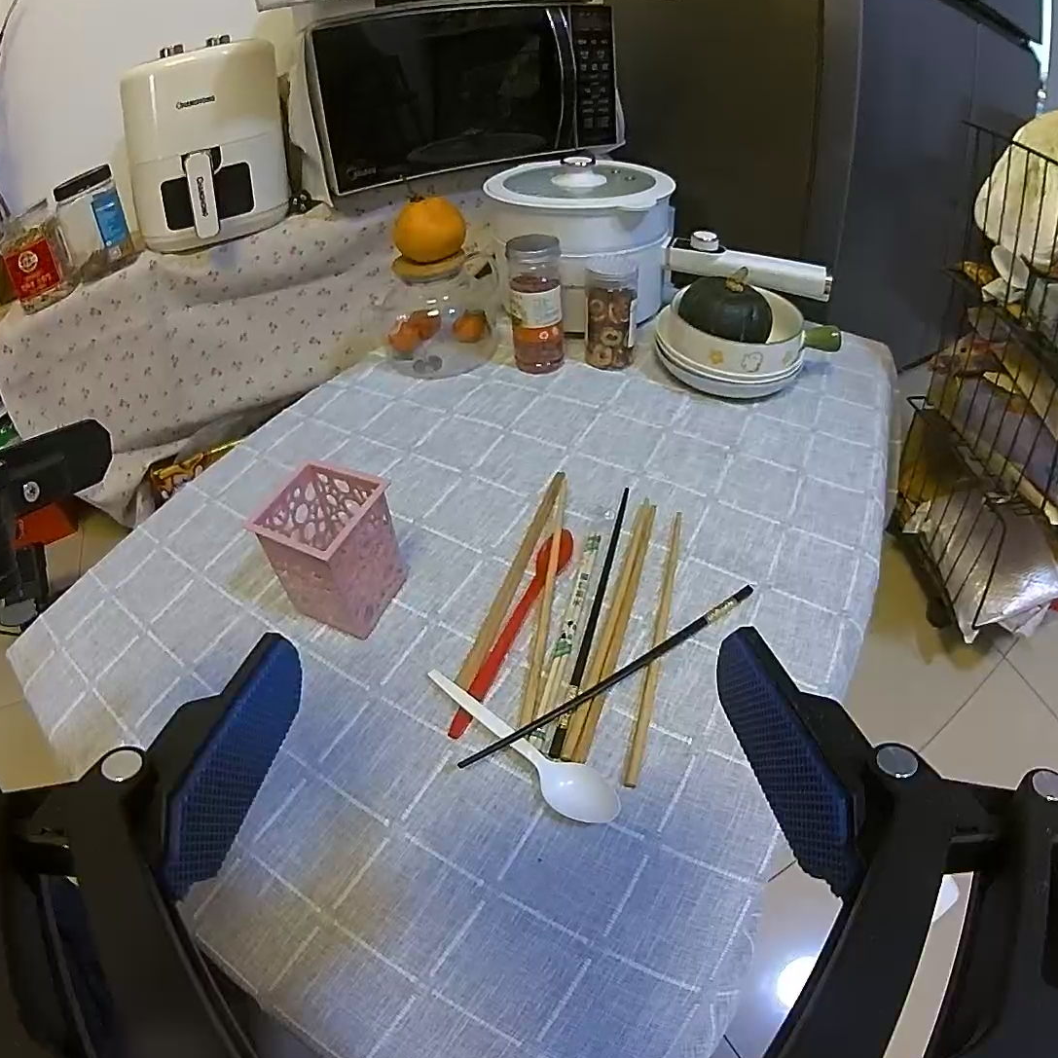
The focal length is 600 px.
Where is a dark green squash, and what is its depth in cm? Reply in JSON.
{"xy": [717, 307], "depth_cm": 56.4}
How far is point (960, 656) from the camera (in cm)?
60.3
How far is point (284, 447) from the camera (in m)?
0.599
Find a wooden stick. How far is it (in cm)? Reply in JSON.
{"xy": [556, 487], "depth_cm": 52.8}
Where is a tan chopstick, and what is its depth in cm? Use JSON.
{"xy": [626, 588], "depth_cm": 43.7}
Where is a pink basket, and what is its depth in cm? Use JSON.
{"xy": [323, 579], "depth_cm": 37.9}
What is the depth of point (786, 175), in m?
0.750
